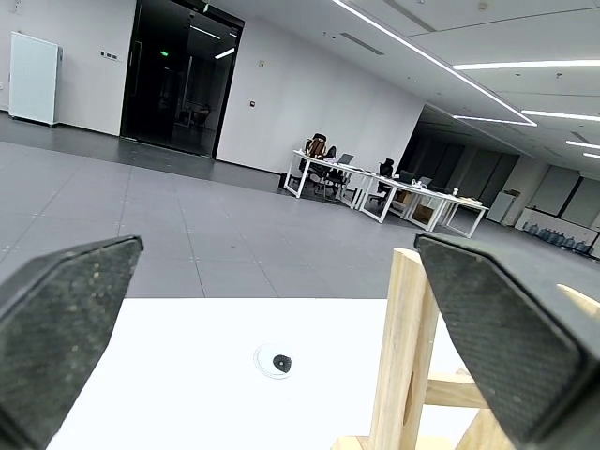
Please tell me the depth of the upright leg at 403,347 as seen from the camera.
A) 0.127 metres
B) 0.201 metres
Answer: B
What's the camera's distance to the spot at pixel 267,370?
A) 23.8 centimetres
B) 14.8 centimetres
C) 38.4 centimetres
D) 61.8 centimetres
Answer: C
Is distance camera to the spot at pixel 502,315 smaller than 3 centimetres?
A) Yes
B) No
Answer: B
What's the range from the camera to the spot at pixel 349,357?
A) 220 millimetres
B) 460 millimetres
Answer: B
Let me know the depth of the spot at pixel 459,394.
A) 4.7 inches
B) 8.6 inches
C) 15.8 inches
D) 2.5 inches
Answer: B
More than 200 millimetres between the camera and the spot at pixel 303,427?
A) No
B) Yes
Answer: B
